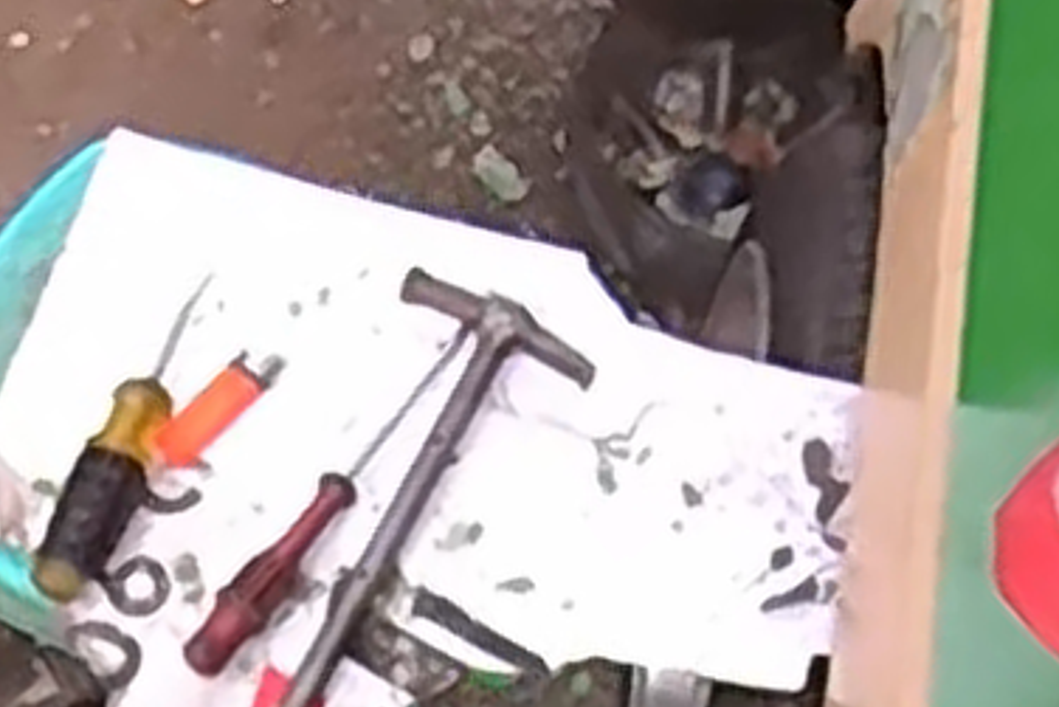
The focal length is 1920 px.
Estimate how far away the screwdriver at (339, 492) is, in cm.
90.2
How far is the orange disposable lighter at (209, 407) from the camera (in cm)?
93.3
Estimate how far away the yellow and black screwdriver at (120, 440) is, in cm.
91.2
